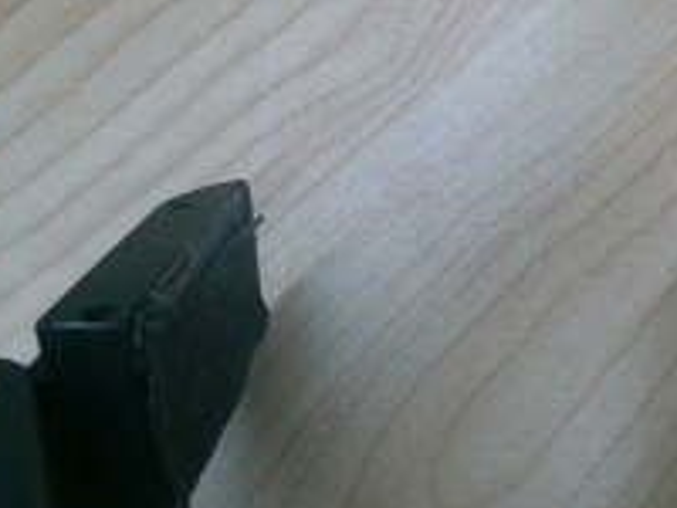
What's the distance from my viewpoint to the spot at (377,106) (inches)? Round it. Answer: 5 in, roughly.
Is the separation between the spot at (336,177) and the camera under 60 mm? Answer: No
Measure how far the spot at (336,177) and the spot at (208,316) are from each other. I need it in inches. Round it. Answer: The distance is about 2 in.
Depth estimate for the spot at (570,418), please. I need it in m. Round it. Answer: The spot at (570,418) sits about 0.10 m away.
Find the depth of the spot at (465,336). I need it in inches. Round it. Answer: Maybe 4 in.
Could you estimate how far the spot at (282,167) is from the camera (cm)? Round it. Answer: Its depth is about 12 cm.
